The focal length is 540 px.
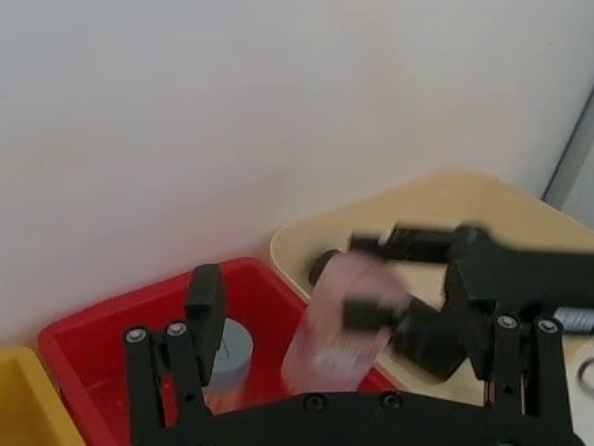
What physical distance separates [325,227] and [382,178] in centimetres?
8.9

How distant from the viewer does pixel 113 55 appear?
31.5cm

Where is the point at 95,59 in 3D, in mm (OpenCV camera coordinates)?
(-114, -93, 310)

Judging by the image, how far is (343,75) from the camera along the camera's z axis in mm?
452

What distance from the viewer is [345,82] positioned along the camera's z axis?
45.9cm

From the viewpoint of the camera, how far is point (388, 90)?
50.3 cm

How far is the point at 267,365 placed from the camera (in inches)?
17.81

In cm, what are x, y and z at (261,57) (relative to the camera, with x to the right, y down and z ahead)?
(-2.5, -11.8, 38.6)

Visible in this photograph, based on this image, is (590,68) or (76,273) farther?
(590,68)

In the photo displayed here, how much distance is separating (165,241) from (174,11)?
17.3cm

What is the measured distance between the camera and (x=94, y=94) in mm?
321

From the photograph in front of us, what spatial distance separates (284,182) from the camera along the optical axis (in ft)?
1.57

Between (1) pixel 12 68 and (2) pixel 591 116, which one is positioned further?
(2) pixel 591 116

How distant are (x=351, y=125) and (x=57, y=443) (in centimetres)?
34.2

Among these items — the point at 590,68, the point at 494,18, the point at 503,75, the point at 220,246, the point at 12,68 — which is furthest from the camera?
the point at 590,68

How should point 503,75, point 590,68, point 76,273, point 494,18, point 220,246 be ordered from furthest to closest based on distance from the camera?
1. point 590,68
2. point 503,75
3. point 494,18
4. point 220,246
5. point 76,273

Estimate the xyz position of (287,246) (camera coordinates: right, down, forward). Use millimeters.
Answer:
(-9, 23, 512)

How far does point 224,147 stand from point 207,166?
20 millimetres

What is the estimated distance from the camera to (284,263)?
506 millimetres

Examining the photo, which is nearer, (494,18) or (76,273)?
(76,273)

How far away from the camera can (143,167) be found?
0.37 m

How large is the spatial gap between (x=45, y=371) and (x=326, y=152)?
28.9 centimetres

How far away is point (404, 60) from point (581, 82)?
0.45m
